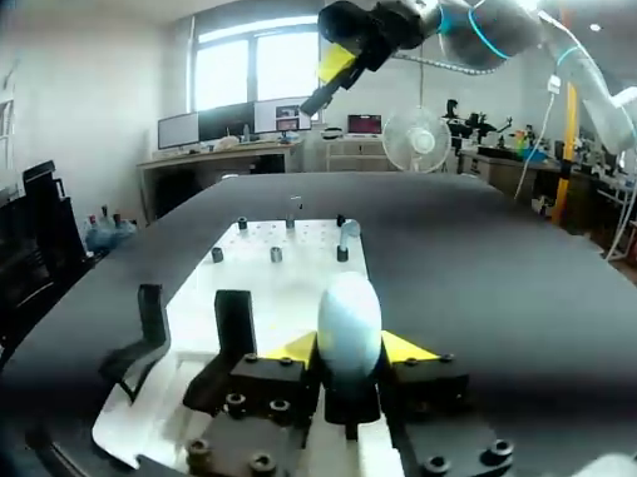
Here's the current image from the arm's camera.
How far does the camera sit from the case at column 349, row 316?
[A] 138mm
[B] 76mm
[B]
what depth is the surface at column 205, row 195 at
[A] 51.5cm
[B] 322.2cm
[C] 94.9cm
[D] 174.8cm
[A]
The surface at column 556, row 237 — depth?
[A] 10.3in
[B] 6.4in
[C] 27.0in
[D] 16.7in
[A]
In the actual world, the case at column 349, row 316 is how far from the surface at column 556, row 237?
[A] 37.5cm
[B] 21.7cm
[A]
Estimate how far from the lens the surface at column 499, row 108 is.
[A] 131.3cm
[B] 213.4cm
[B]
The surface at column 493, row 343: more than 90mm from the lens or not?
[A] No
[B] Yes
[B]
